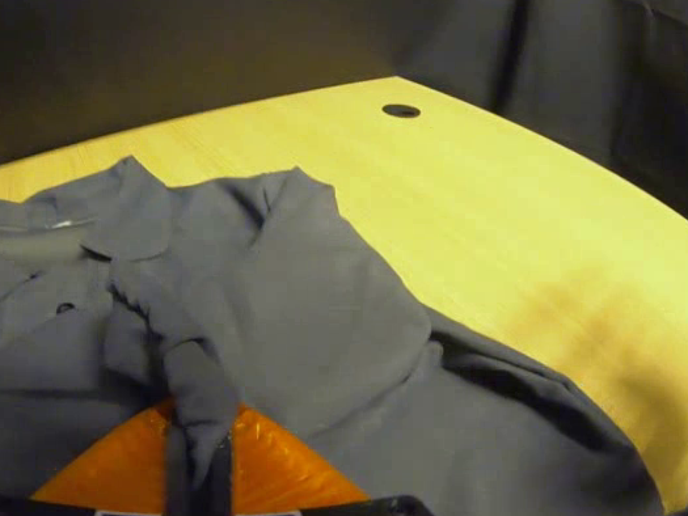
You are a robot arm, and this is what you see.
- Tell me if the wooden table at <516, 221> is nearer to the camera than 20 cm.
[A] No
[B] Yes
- [A] No
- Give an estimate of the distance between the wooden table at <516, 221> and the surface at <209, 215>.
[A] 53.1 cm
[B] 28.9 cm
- [B] 28.9 cm
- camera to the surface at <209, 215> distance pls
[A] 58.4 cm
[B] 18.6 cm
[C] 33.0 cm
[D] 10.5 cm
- [C] 33.0 cm
